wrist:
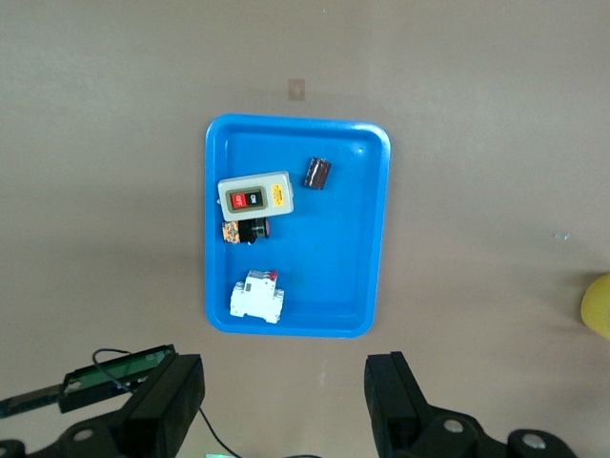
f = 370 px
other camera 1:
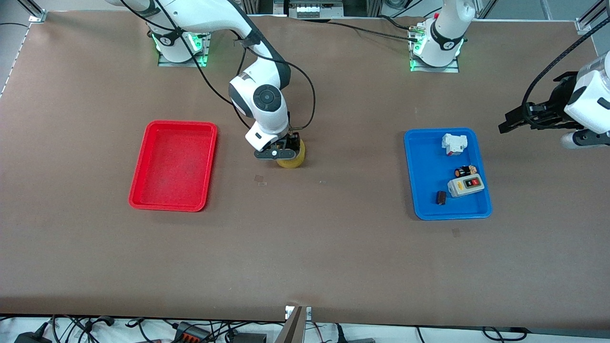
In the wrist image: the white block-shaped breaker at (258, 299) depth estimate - 56.3 centimetres
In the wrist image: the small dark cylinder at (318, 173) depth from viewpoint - 53.9 centimetres
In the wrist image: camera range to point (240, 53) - 52.0 centimetres
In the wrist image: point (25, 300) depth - 59.5 centimetres
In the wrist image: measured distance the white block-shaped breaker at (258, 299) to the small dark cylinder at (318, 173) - 21.0 centimetres
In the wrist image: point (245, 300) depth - 56.2 centimetres
